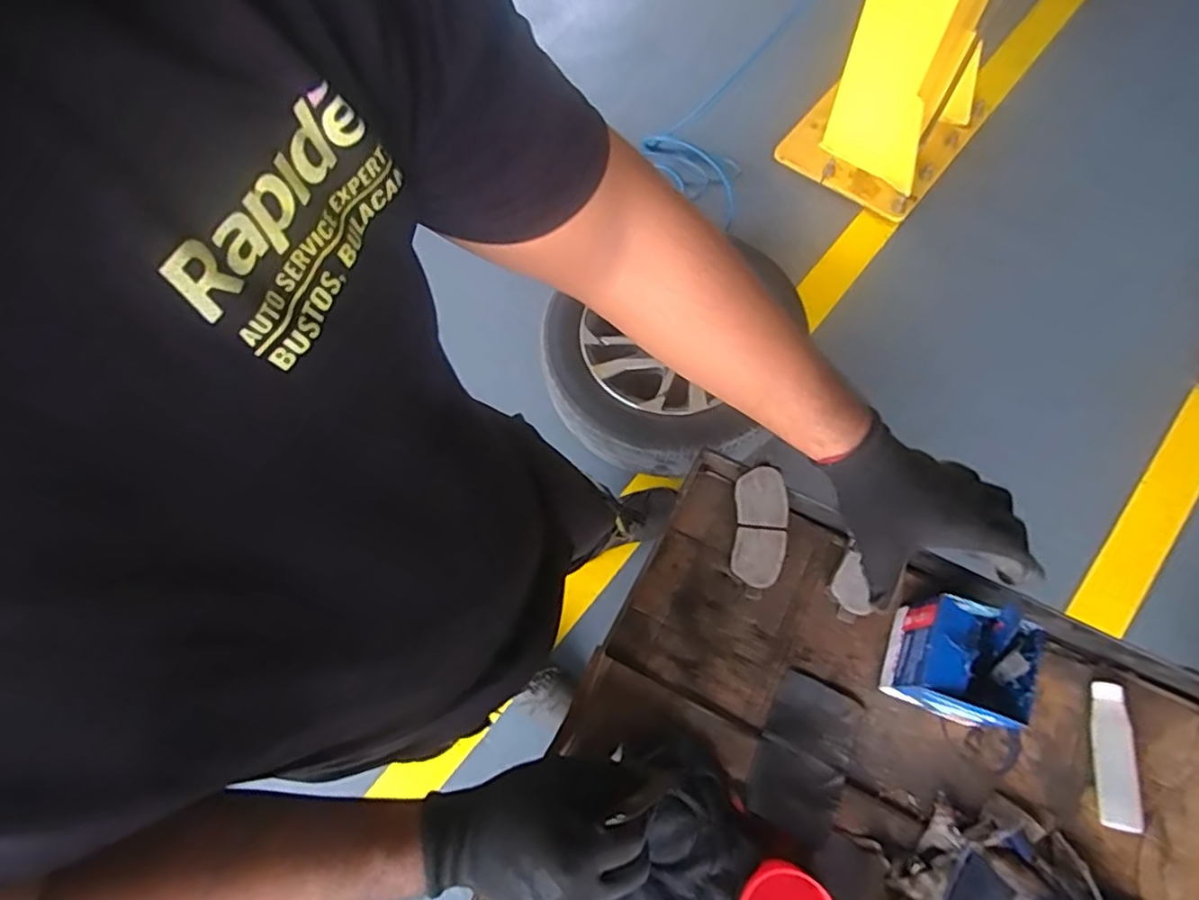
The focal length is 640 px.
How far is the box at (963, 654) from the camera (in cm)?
50.2
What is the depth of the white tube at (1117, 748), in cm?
50.5
